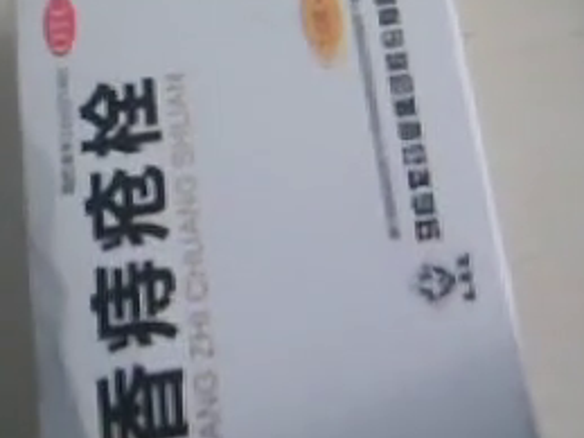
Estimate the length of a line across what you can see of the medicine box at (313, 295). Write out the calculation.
Physical size ~ 5.5 cm
Endpoints: (37, 335), (505, 268)
Size in pixels = sqrt((505 - 37)**2 + (335 - 268)**2) = 473 px
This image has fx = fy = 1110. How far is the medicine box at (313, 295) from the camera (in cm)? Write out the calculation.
Depth = focal length * physical size / size in pixels = 1110 * 5.5 / 473 = 12.9 cm
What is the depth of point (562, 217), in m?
0.165
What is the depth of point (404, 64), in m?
0.141
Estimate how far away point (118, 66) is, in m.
0.141
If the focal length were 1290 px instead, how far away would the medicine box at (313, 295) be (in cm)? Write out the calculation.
Depth = focal length * physical size / size in pixels = 1290 * 5.5 / 473 = 15.0 cm
